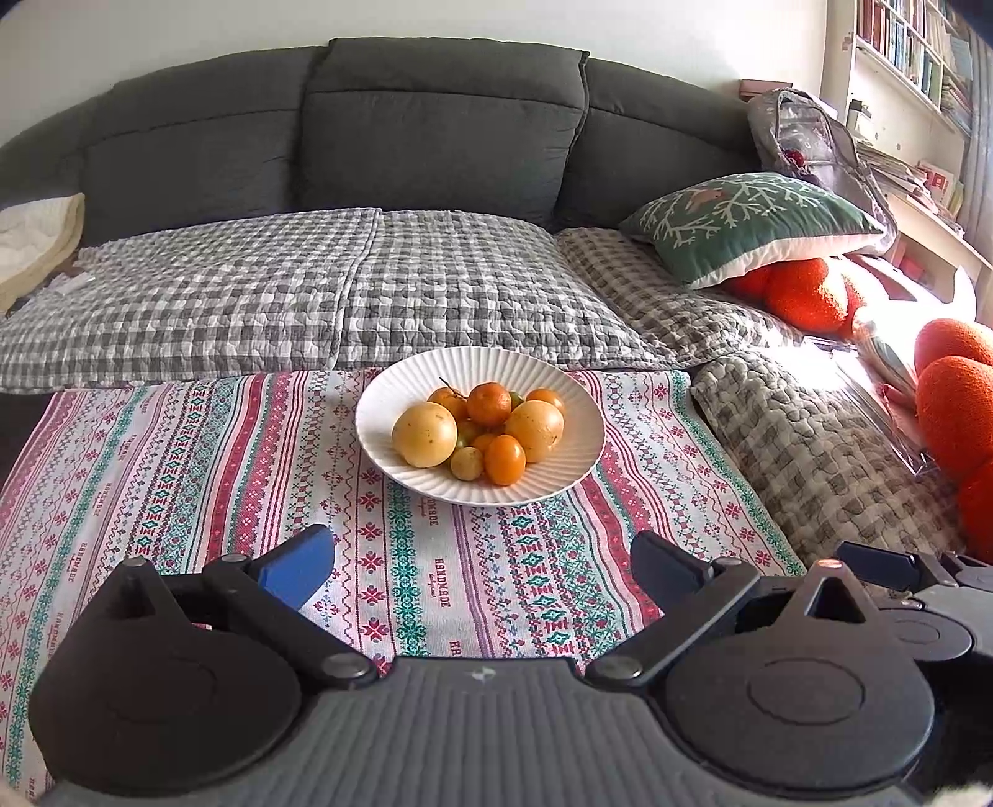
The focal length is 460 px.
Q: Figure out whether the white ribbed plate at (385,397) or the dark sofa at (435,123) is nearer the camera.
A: The white ribbed plate.
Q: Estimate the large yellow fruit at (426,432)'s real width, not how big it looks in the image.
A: 4.8 centimeters.
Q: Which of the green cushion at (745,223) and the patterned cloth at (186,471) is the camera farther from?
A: The green cushion.
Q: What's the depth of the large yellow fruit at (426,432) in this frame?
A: 33.1 centimeters.
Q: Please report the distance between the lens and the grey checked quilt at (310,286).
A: 50.0 centimeters.
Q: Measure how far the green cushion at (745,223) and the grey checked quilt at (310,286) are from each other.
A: 57.8 centimeters.
